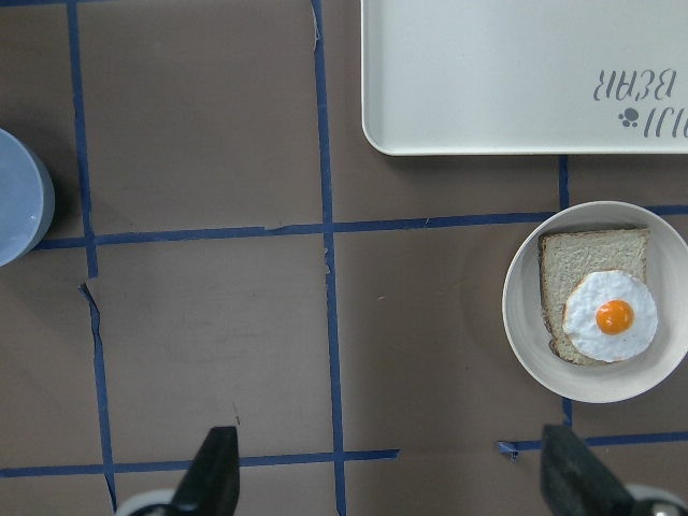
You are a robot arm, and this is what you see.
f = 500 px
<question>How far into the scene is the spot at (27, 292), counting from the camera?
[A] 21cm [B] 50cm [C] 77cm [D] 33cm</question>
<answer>B</answer>
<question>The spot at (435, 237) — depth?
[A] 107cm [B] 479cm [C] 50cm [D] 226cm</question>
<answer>C</answer>
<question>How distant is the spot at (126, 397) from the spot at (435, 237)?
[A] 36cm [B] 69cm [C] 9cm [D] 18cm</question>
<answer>A</answer>
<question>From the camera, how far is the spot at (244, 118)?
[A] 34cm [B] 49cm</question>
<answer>B</answer>
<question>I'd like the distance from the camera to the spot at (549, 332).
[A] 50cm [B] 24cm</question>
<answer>A</answer>
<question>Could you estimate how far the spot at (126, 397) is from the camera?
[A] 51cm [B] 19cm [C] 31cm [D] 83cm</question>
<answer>A</answer>
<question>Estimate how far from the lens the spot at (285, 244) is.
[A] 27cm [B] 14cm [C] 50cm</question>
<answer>C</answer>
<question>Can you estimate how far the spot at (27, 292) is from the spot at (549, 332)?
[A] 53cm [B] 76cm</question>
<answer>A</answer>
